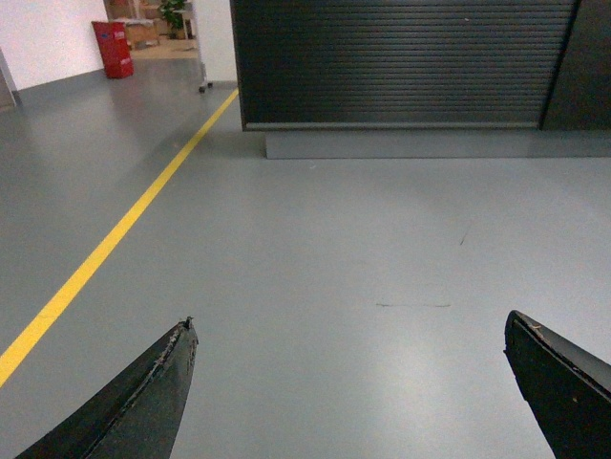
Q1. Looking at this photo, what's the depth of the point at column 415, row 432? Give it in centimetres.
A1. 69.5

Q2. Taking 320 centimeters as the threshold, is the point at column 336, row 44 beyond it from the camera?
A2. no

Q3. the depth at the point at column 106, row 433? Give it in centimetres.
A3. 6.5

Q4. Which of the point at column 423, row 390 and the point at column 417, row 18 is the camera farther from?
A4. point at column 417, row 18

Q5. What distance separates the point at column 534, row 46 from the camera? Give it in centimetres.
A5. 156.7

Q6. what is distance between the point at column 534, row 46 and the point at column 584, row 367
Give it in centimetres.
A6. 189.9

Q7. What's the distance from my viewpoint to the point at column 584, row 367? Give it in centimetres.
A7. 7.5

